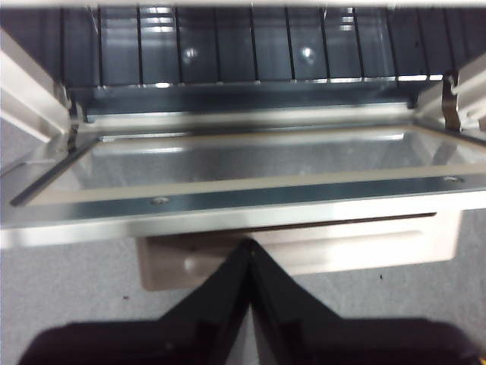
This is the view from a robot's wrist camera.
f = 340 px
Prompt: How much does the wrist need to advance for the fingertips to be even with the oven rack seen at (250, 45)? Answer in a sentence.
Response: The approach-axis offset between the TCP and the oven rack seen at (250, 45) is 7.1 in.

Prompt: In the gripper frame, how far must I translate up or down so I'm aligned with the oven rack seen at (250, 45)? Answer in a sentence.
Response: In the wrist camera image, the vertical offset of the oven rack seen at (250, 45) from the gripper's pointing line is 3.0 in up.

